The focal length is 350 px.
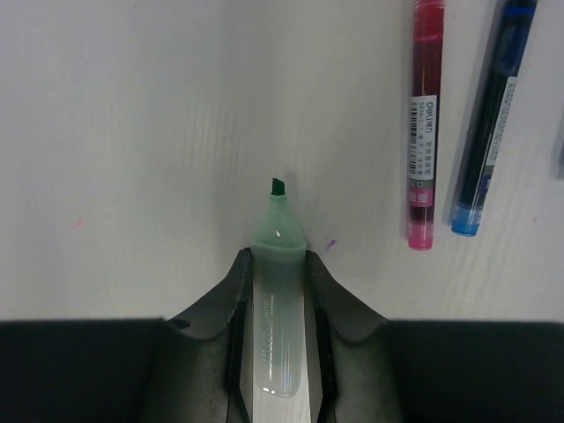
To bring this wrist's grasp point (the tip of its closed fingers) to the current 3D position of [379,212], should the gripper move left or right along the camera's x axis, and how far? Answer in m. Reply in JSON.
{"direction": "right", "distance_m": 0.040}

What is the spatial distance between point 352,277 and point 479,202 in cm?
5.9

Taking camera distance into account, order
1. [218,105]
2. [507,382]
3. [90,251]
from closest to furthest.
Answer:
[507,382] < [218,105] < [90,251]

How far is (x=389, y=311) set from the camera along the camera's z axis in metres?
0.155

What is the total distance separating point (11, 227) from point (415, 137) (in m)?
0.190

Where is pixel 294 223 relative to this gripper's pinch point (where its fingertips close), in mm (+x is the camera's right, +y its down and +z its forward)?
(6, -16, -5)

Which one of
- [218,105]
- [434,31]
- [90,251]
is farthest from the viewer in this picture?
[90,251]

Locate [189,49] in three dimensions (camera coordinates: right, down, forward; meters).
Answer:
(-0.037, -0.063, 0.130)

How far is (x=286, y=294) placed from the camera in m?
0.148

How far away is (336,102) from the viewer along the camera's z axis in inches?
5.10

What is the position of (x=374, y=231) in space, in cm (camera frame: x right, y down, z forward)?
(3.7, 0.7, 14.4)

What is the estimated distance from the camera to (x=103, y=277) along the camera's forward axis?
16.9 cm

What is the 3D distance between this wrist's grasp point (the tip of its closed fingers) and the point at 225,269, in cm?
2.8

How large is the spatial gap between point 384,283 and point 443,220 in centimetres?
3.6

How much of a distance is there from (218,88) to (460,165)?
0.320 ft

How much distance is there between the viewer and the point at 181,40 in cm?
13.0

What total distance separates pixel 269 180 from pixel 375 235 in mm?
50

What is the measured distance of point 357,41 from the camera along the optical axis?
4.81 inches

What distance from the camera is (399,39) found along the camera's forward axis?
0.120 metres

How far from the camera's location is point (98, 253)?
0.165 m

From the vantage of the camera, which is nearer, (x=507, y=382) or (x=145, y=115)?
(x=507, y=382)

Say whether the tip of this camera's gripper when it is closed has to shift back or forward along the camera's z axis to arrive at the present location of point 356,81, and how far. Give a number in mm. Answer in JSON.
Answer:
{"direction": "back", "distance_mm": 23}

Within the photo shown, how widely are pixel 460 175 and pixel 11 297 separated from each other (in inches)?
8.92

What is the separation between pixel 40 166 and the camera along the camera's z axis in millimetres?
154

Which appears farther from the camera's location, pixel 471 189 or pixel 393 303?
pixel 393 303

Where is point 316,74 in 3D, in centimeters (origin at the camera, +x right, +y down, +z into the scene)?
(1.2, -5.2, 12.7)
